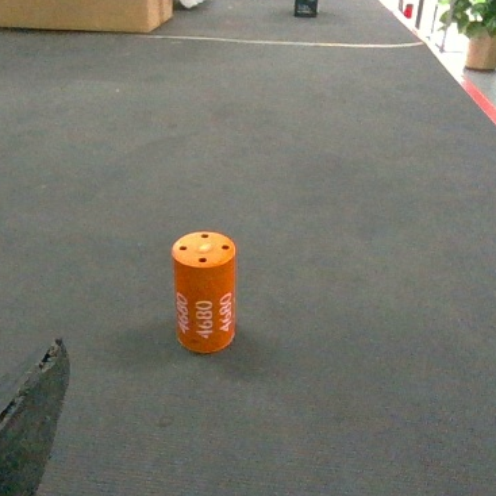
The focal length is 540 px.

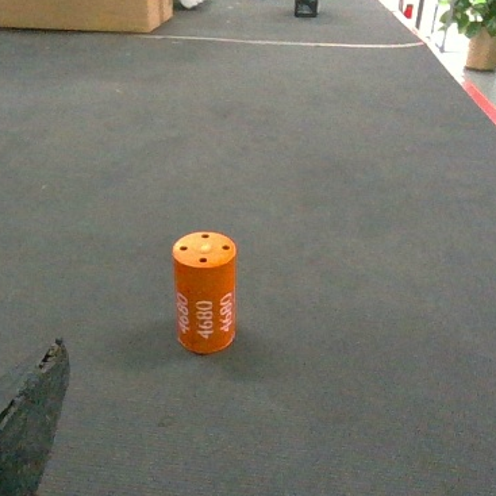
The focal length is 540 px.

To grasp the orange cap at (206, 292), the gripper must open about 4 centimeters.
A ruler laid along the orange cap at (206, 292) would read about 9 centimeters.
